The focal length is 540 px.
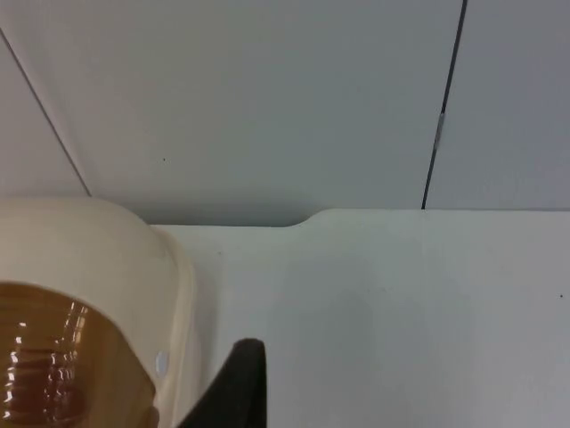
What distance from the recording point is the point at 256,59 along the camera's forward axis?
483 millimetres

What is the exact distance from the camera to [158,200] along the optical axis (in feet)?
2.185

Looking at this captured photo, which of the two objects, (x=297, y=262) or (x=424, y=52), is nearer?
(x=424, y=52)

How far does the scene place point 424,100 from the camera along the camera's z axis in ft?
1.657

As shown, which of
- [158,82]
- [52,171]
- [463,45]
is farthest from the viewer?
[52,171]

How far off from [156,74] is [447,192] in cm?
33.5

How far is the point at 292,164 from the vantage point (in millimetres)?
594

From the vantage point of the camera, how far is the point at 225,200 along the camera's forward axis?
0.655 metres

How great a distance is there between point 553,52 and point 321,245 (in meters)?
0.296

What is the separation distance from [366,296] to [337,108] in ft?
0.645

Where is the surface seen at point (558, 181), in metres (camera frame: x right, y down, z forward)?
(0.292, -0.051, 0.582)

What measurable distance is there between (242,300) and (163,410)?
21.6 cm

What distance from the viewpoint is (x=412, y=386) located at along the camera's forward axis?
50.6 cm

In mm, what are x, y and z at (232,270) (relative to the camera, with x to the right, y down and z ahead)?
(-57, 46, 607)

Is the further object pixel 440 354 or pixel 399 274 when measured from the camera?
pixel 399 274

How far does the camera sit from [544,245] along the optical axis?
1.950 ft

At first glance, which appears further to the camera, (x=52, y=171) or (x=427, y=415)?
(x=52, y=171)

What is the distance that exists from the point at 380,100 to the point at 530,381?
0.960 ft

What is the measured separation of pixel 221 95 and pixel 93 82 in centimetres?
12.2

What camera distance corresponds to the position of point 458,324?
54.3 centimetres

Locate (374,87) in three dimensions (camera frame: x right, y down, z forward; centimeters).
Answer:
(8.3, -13.0, 49.8)

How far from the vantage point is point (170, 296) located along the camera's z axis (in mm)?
412

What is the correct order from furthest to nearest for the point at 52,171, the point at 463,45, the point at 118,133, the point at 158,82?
1. the point at 52,171
2. the point at 118,133
3. the point at 158,82
4. the point at 463,45
